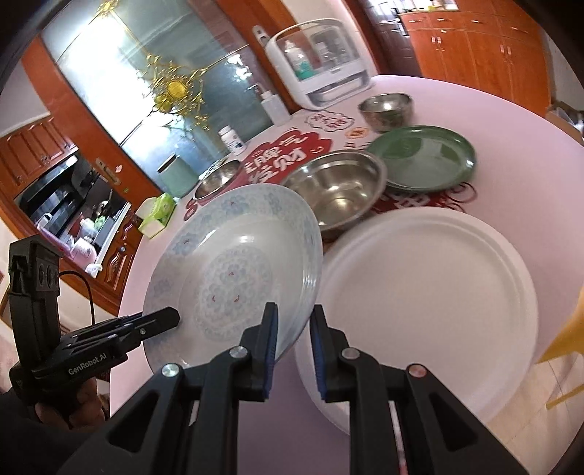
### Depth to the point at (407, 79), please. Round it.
Around 20 inches.

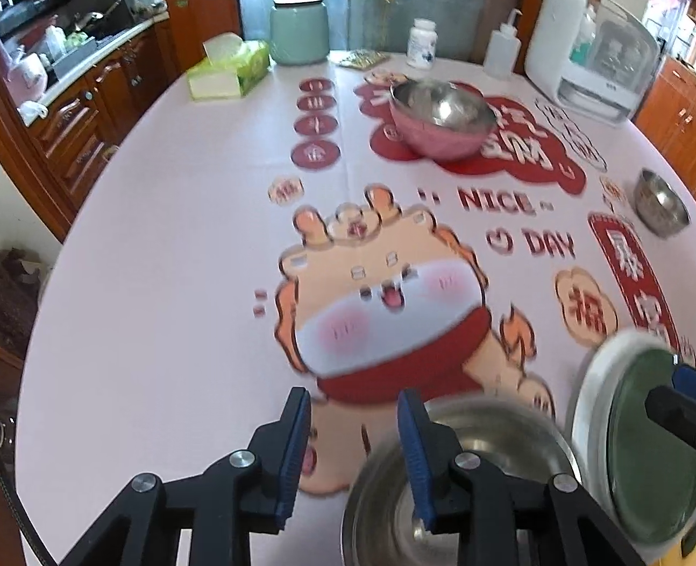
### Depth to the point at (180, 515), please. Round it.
Around 2 inches.

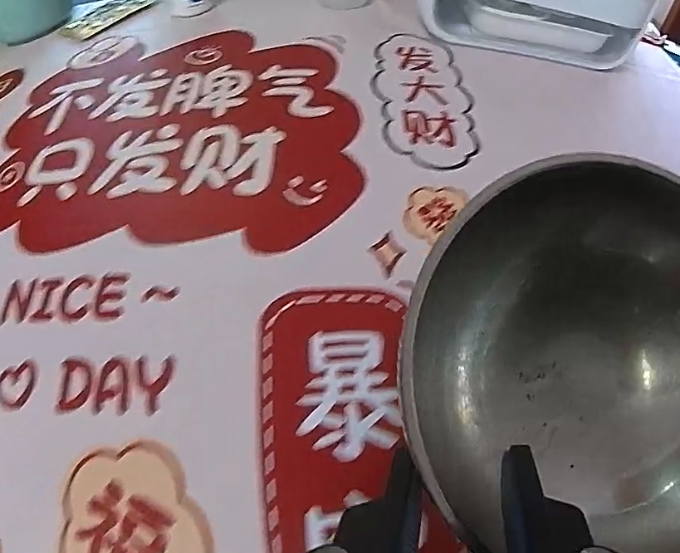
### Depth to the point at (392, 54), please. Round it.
Around 19 inches.

